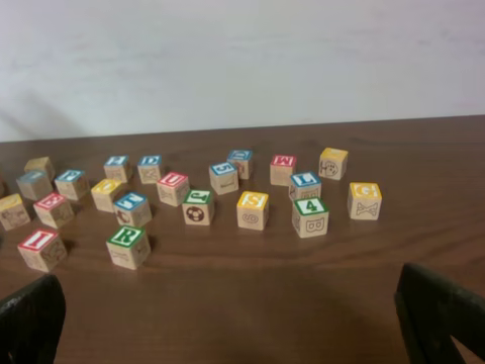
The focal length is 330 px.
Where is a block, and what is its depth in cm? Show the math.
Pixel: (128, 246)
Endpoints: (113, 263), (145, 231)
Apparent span = √((145 − 113)² + (263 − 231)²) = 45 px
True span ≈ 4.7 cm
Distance = focal length × true span / apparent span = 330 × 4.7 / 45 = 34.5 cm
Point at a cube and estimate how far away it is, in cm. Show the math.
Pixel: (310, 212)
Endpoints: (310, 197), (310, 236)
Apparent span = 236 − 197 = 39 px
True span ≈ 4.1 cm
Distance = focal length × true span / apparent span = 330 × 4.1 / 39 = 34.7 cm
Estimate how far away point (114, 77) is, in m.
0.581
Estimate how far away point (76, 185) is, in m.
0.443
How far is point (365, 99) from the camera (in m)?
0.577
